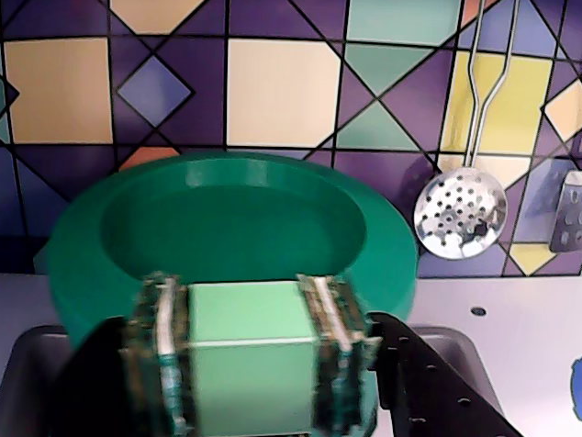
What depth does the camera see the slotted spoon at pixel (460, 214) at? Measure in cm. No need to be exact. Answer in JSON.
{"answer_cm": 34}
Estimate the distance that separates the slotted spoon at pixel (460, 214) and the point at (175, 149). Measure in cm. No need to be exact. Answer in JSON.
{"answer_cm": 16}
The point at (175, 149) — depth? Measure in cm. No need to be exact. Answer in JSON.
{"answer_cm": 33}
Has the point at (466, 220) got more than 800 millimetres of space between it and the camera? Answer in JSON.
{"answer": false}
